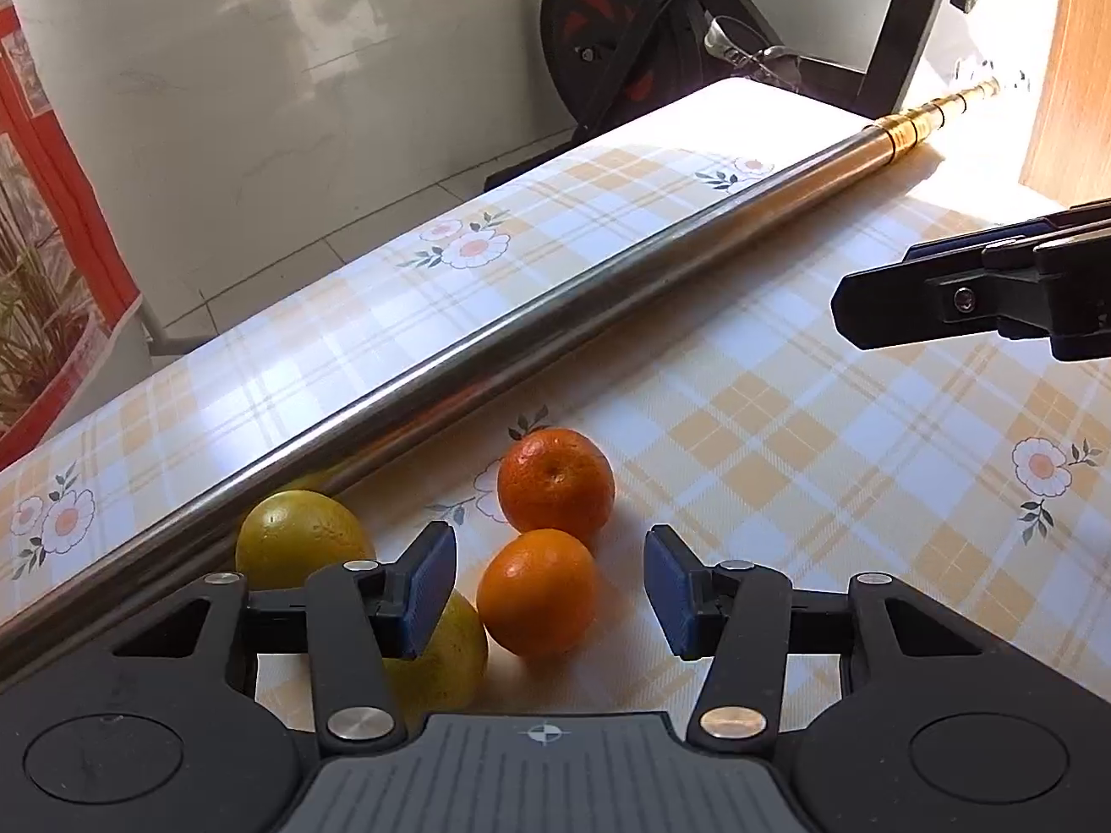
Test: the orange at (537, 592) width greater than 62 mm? no
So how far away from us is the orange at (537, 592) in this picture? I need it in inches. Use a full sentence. The orange at (537, 592) has a depth from the camera of 6.9 in.
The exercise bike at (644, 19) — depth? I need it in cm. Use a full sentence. From the viewpoint of this photo, the exercise bike at (644, 19) is 96.0 cm away.
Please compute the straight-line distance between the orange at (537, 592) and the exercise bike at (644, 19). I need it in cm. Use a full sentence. The actual distance between the orange at (537, 592) and the exercise bike at (644, 19) is close to 106.6 cm.
